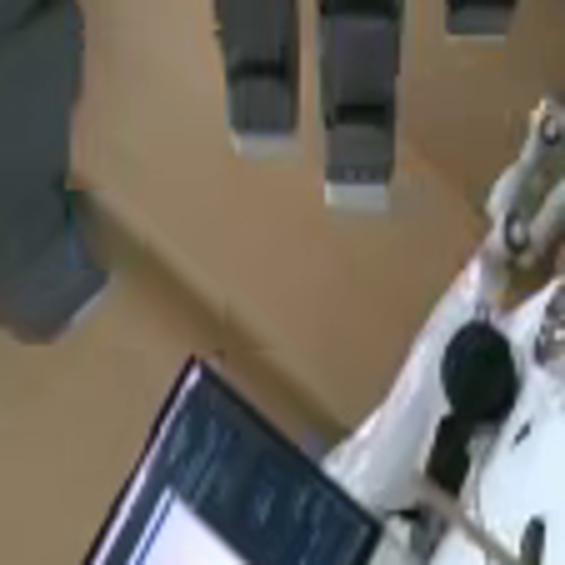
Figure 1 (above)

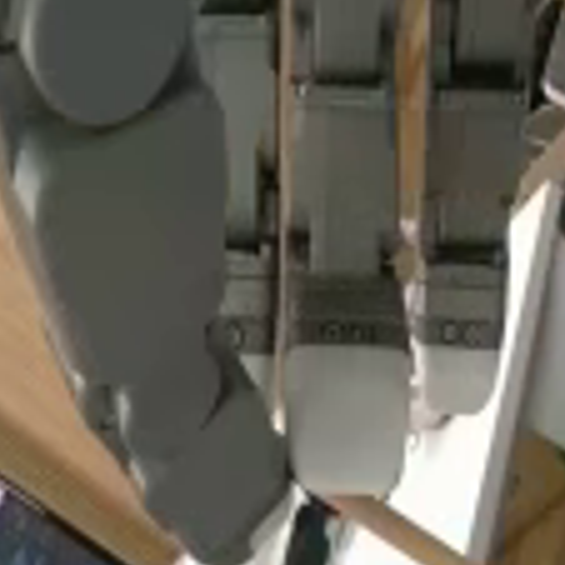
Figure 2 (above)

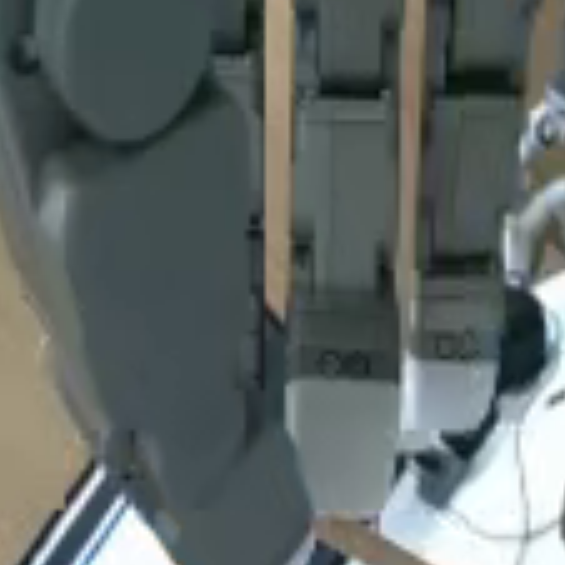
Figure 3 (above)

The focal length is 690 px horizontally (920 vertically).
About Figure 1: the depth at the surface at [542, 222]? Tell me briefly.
The surface at [542, 222] sits about 248 cm away.
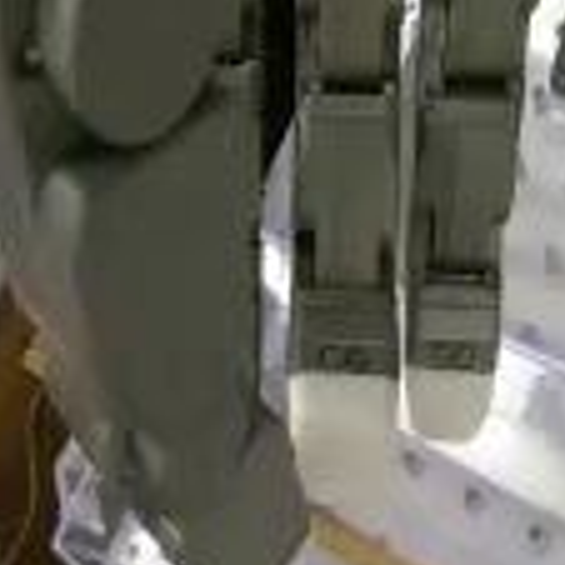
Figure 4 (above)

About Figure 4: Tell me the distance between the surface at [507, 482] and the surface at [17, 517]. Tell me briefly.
Approximately 137 cm.
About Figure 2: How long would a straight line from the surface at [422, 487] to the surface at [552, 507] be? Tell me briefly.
Somewhere around 120 cm.
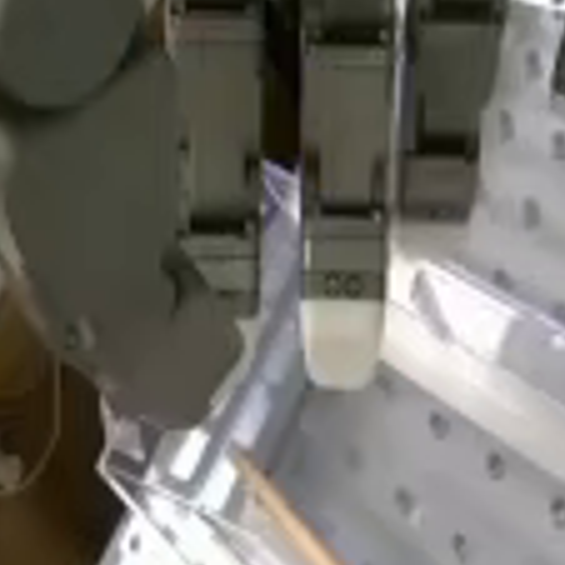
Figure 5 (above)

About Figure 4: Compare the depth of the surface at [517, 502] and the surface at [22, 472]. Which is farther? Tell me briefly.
The surface at [22, 472] is more distant.
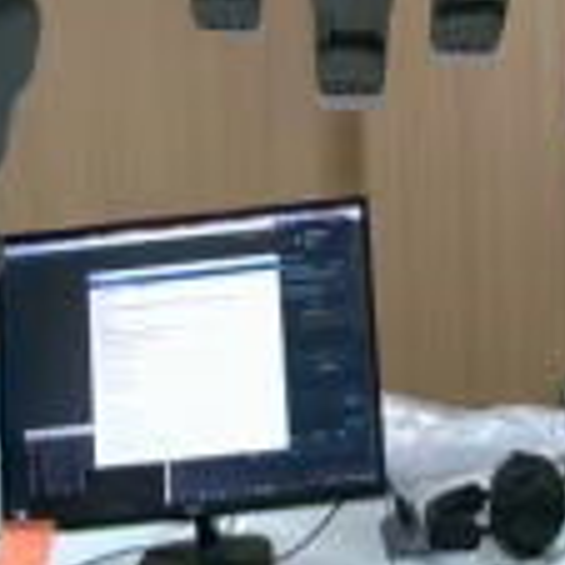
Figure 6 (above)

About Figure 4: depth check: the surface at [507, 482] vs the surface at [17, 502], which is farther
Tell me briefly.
That would be the surface at [17, 502].
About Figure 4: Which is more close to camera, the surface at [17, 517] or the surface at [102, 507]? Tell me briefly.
That would be the surface at [102, 507].
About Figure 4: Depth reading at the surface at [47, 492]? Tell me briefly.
I'd say 142 cm.
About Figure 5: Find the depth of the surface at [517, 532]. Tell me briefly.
About 23 cm.
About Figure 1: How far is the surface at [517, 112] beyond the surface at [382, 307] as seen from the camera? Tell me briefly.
My estimate is 43 cm.
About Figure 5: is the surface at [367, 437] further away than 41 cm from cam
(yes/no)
no
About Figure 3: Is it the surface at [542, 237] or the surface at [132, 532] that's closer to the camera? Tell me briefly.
The surface at [132, 532] is closer.
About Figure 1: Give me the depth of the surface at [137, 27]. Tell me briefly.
The camera is 283 cm from the surface at [137, 27].
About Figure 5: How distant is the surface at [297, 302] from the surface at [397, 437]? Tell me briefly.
Approximately 7 cm.
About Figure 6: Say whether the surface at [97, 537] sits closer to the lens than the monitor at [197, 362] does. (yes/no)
no
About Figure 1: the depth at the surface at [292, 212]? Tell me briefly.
Estimated at 273 cm.
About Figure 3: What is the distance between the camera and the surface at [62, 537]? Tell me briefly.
Depth: 91 cm.
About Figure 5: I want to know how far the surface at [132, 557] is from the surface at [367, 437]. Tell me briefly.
Straight line: 11 cm.
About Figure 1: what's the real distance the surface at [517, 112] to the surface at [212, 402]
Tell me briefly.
Somewhere around 254 cm.
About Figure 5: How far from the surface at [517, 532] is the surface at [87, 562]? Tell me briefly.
Straight line: 122 cm.
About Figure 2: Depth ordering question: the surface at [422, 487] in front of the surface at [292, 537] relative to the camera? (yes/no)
yes
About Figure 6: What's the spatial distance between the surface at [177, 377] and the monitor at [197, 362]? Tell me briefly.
approx 3 cm
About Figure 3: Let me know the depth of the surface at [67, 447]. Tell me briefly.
Estimated at 251 cm.
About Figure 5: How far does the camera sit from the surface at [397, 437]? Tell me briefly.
It's 27 cm away.
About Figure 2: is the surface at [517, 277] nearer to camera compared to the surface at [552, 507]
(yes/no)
yes
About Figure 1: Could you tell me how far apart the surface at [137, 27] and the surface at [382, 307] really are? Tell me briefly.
Around 132 cm.
